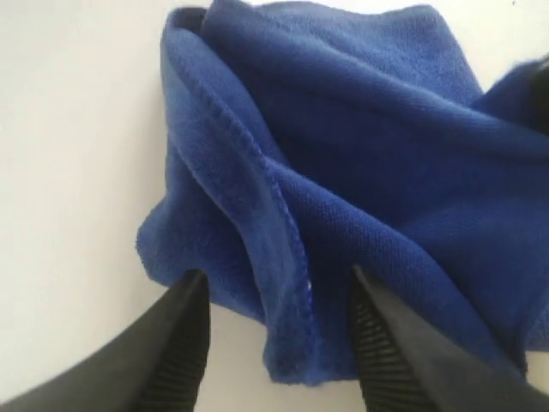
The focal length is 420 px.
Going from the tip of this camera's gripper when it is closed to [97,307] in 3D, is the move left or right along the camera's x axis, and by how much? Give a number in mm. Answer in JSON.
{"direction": "left", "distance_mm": 75}

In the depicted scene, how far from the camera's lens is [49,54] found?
0.711ft

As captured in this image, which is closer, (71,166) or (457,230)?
(457,230)

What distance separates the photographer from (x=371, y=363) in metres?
0.09

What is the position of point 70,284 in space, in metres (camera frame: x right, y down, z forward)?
(-0.085, 0.041, 0.179)

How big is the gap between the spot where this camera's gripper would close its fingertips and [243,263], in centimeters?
3.3

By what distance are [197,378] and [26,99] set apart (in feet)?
0.57

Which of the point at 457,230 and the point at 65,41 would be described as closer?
the point at 457,230

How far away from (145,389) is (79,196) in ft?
0.48

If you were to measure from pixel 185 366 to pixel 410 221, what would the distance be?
0.10 m

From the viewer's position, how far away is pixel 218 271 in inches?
5.94

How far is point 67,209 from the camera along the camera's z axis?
190mm

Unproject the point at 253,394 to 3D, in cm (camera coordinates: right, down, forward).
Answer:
(-0.8, 8.4, 17.4)

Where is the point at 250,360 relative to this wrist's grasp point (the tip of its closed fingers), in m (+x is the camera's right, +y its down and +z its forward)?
(-0.011, 0.041, 0.058)

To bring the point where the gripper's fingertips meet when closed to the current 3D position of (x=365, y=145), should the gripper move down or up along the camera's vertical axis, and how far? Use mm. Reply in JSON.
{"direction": "up", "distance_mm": 47}

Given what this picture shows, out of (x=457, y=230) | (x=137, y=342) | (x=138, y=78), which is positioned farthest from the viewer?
(x=138, y=78)

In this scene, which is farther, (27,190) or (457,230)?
(27,190)

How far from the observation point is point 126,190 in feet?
0.65

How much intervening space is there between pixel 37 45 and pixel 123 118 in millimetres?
60

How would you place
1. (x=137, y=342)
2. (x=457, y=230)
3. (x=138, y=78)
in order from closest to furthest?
(x=137, y=342) → (x=457, y=230) → (x=138, y=78)

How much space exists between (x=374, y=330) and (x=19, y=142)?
0.18 meters

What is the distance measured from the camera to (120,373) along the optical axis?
0.07 m

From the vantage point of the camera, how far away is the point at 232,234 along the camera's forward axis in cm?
15.1

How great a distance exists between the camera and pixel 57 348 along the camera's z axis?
0.556 feet

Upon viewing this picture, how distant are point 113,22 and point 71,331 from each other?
0.518 feet

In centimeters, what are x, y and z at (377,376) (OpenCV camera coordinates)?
(2.1, 3.7, 8.4)

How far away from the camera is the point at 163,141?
0.686 feet
